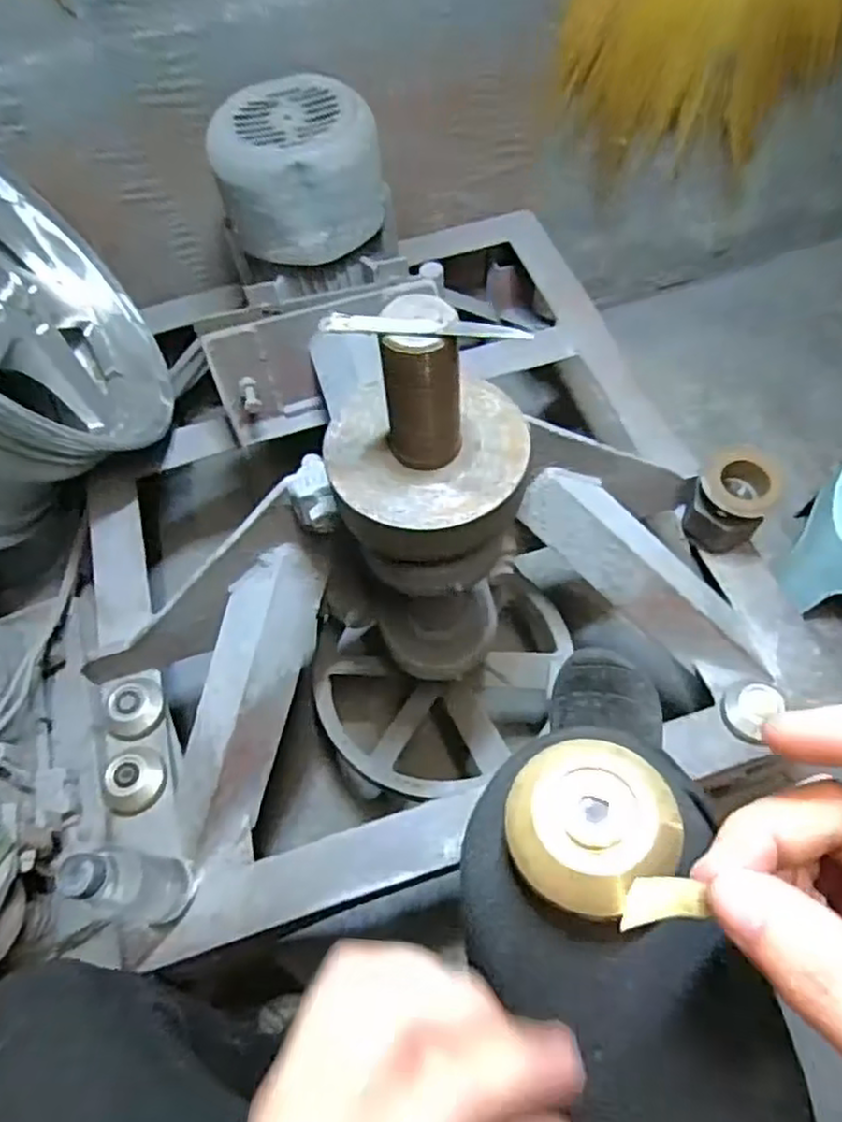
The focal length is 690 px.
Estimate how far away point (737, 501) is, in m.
0.703
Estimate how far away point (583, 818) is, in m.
0.238
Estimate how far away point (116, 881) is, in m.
0.534
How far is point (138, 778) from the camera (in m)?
0.663
